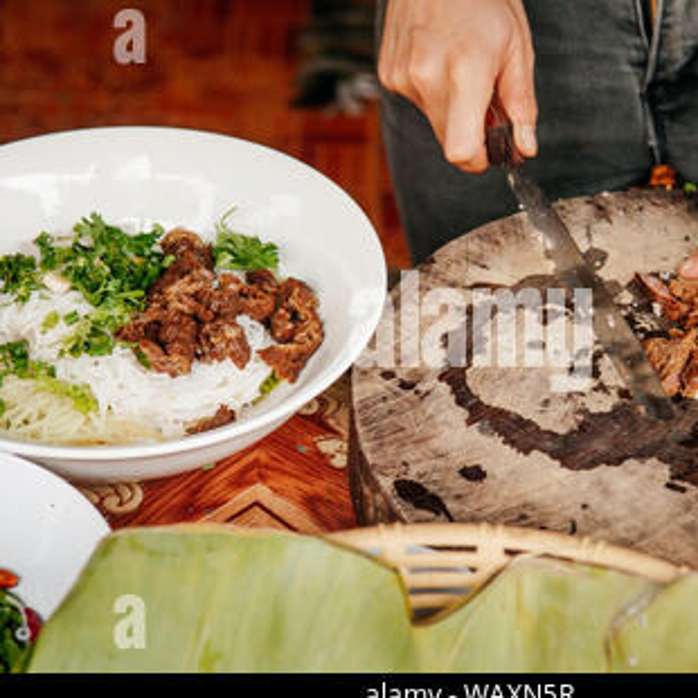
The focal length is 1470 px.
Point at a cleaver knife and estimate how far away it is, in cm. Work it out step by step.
Location: (577, 271)
Endpoints: (489, 106), (665, 417)
Size in pixels = √((665 - 489)² + (417 - 106)²) = 357 px
Physical size ≈ 23.0 cm
Depth = focal length · physical size / size in pixels = 1470 · 23.0 / 357 = 94.7 cm
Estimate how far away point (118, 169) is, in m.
0.991
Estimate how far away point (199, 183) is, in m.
0.998
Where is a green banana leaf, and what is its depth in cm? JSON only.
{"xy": [368, 615], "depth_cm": 71.6}
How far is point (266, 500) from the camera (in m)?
0.896
